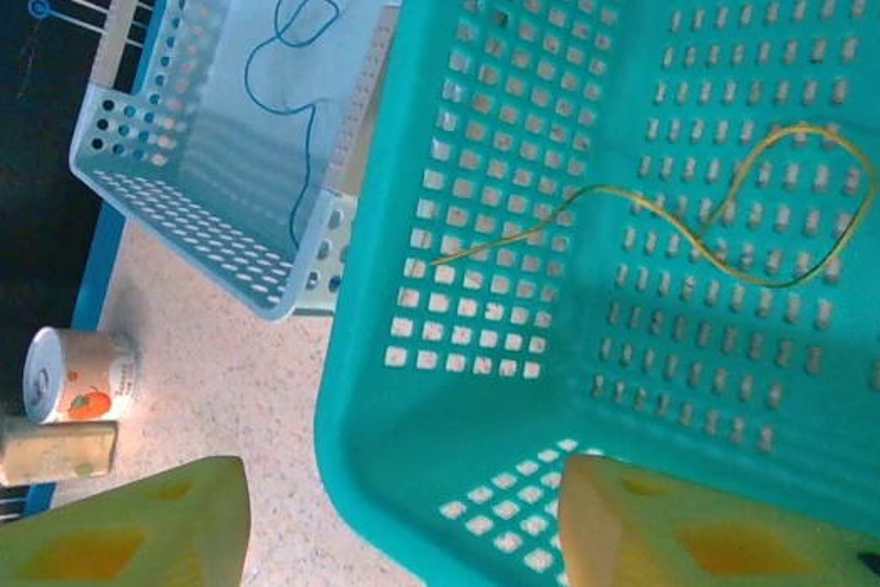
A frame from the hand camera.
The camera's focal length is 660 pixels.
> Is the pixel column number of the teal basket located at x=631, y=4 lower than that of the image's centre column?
No
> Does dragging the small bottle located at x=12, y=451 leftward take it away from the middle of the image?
Yes
